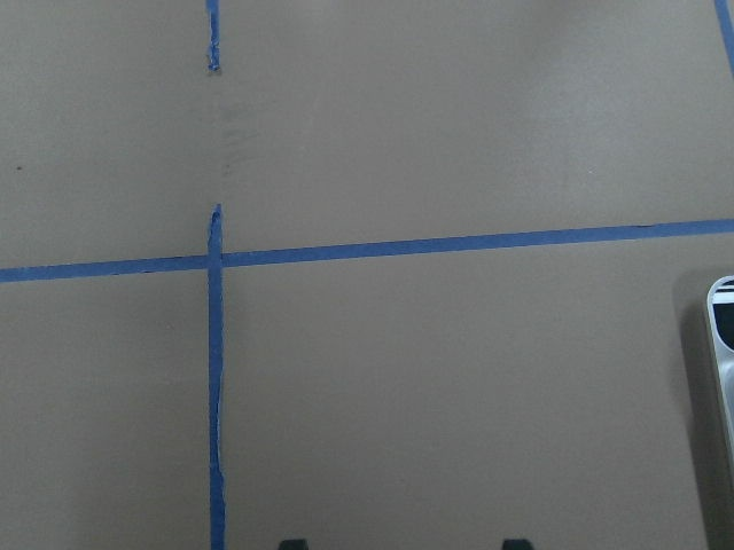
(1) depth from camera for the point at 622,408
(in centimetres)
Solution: 35.4 centimetres
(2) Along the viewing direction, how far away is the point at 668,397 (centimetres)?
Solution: 35.5 centimetres
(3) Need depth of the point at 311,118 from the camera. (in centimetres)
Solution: 39.9 centimetres
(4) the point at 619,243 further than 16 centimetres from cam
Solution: yes
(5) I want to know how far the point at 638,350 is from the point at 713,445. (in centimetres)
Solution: 7.6 centimetres
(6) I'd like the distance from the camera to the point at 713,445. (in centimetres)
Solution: 34.8 centimetres
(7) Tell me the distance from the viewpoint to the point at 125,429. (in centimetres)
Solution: 35.5 centimetres
